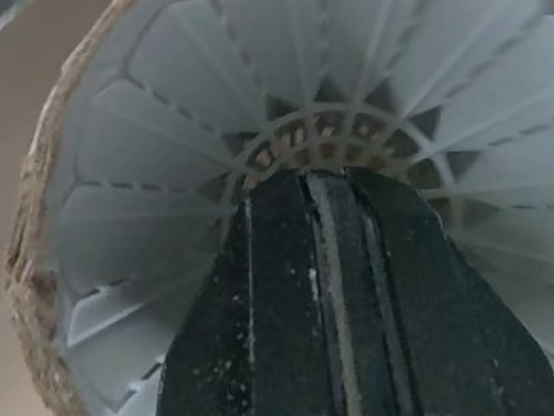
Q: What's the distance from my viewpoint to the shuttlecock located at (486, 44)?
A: ~92 millimeters
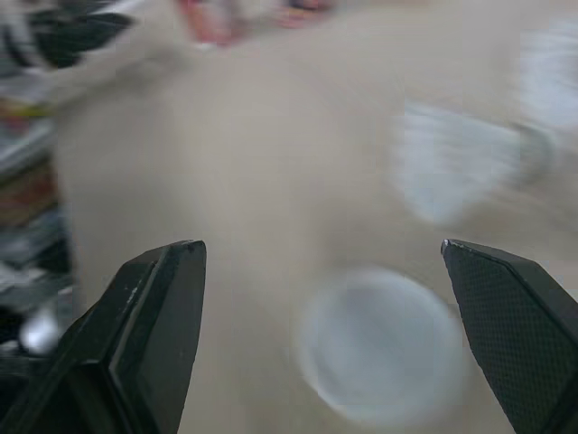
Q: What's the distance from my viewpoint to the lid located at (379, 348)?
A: ~167 millimeters
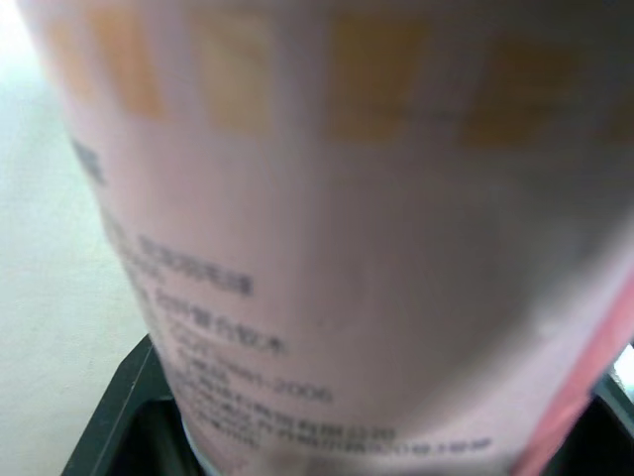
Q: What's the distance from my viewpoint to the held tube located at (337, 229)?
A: ~55 millimeters
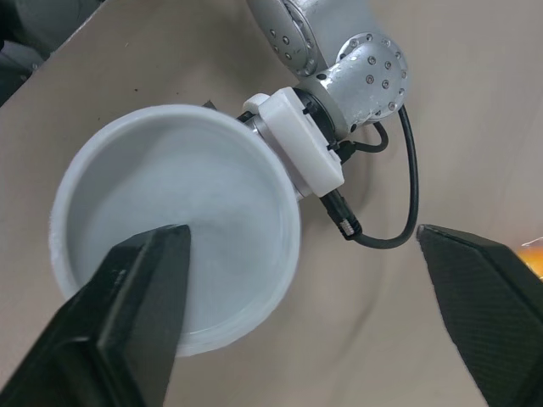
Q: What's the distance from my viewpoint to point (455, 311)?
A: ~83 millimeters
